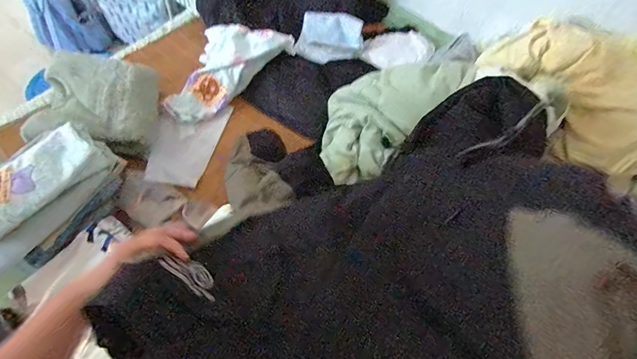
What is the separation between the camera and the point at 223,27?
103.0 centimetres

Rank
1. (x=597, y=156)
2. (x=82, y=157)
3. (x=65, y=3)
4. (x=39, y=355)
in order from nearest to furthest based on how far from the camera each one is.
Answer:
(x=39, y=355) < (x=82, y=157) < (x=597, y=156) < (x=65, y=3)

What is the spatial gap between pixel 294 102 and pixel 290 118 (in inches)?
1.95

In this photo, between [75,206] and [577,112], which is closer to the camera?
[75,206]

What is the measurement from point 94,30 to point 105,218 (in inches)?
48.00

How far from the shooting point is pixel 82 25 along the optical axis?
1.494 metres

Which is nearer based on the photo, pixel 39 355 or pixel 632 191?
pixel 39 355

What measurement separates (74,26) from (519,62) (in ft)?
5.596

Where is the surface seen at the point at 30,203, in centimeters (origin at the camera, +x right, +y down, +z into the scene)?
(-54.2, 4.5, 61.6)

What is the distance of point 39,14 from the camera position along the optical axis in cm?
148.3

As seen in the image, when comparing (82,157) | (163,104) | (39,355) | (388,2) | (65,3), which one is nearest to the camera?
(39,355)

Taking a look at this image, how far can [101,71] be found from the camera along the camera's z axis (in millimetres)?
884

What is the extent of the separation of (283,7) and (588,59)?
2.984 feet

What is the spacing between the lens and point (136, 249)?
405 millimetres

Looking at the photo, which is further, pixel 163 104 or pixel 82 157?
pixel 163 104

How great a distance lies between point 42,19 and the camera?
1489 mm

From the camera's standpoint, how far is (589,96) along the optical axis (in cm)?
79.7

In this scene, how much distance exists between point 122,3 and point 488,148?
157.6 cm

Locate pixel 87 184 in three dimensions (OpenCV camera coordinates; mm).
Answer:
(-483, 12, 693)

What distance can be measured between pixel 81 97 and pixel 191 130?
0.885 ft

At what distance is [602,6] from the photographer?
93.0cm

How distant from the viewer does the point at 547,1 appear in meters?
1.023

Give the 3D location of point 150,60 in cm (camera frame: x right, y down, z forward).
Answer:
(-54.8, -38.3, 110.6)
